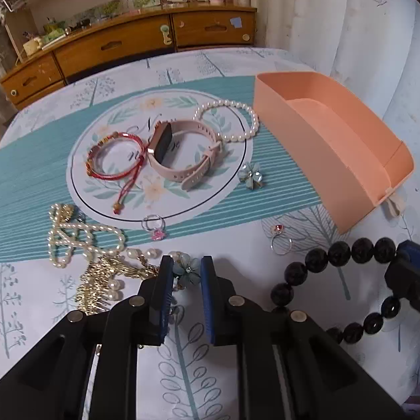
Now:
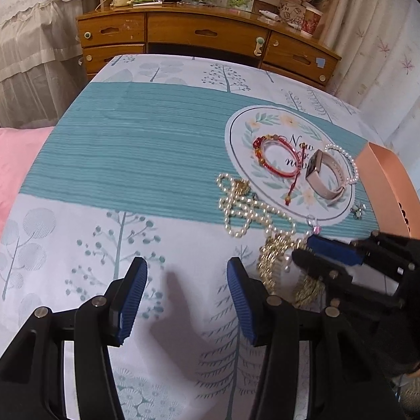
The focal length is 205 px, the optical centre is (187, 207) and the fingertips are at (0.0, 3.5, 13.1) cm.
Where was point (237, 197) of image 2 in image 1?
[61, 225]
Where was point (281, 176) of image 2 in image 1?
[115, 179]
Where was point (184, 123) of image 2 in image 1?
[42, 164]
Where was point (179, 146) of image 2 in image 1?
[34, 189]
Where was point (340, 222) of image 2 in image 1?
[215, 206]
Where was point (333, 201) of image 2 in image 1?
[192, 180]
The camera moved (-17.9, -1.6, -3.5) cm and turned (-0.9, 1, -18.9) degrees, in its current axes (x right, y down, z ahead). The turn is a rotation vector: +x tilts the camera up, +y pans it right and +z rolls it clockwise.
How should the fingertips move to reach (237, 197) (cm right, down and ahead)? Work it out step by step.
Match in image 1: (61, 225)
Lens distortion: too large to triangulate
Estimated depth ≈ 21.1 cm
Right of the camera ≈ 5.3 cm
Down from the camera ≈ -1.0 cm
From the fingertips = (right, down, depth) - fingertips = (5.3, -1.0, 21.1) - (0.0, 3.5, 13.1) = (5.3, -4.5, 8.0) cm
Would the fingertips close on that exact spot? no
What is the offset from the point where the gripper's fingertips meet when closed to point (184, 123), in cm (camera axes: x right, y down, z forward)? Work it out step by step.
Match in image 1: (42, 164)
Lens distortion: too large to triangulate
Estimated depth ≈ 26.4 cm
Right of the camera ≈ -0.4 cm
Down from the camera ≈ -11.4 cm
From the fingertips = (right, down, depth) - fingertips = (-0.4, -11.4, 26.4) - (0.0, 3.5, 13.1) = (-0.4, -14.9, 13.3) cm
Would the fingertips close on that exact spot? no
